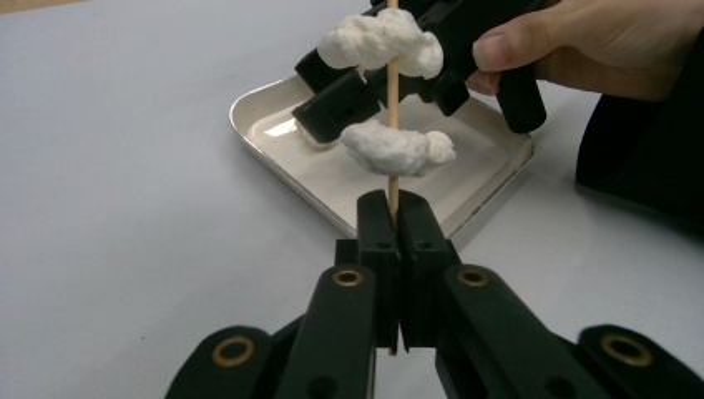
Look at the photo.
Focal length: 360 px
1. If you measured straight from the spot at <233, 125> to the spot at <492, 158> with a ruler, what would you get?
16.3 centimeters.
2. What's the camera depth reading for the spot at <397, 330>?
8.1 centimeters.
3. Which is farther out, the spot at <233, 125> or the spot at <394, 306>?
The spot at <233, 125>.
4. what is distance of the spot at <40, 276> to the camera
15.0 centimeters.
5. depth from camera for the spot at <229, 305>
15.2 centimeters.
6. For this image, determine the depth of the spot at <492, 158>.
23.7 centimeters.
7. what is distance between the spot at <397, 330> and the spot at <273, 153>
15.6 centimeters.
